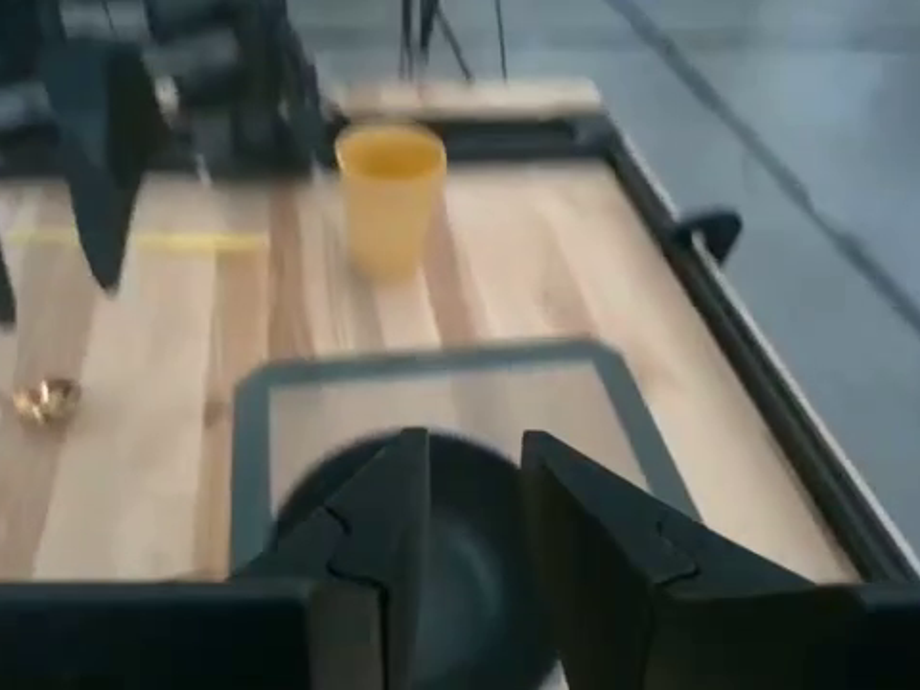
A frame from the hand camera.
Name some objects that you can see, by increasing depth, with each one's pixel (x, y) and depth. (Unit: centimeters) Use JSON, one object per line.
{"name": "black bowl", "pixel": [483, 623], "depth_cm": 30.7}
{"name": "yellow cup", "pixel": [391, 175], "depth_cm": 48.2}
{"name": "yellow strip", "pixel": [179, 242], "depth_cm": 52.9}

